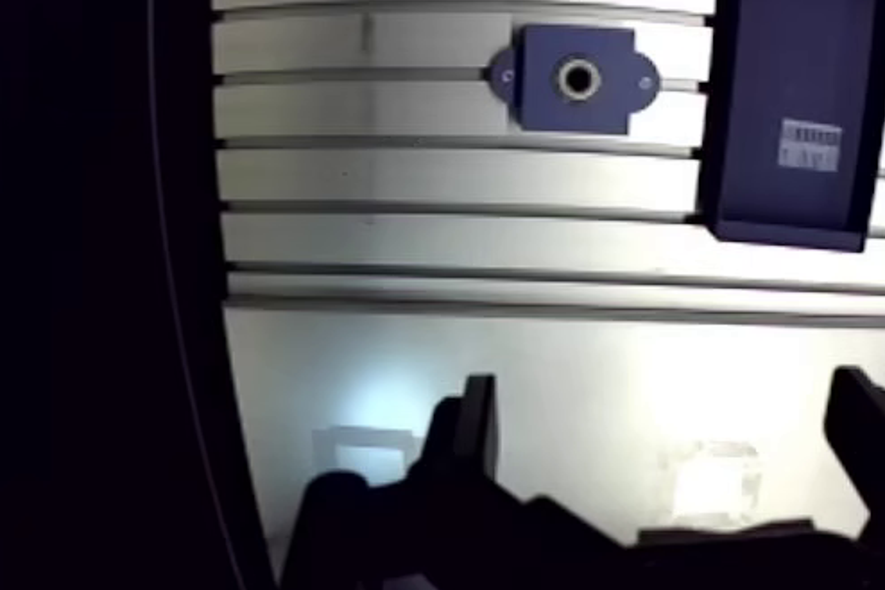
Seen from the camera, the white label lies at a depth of 482 mm.
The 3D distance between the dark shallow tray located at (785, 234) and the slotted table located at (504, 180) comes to 211 mm.
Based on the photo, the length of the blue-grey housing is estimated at 125 mm.
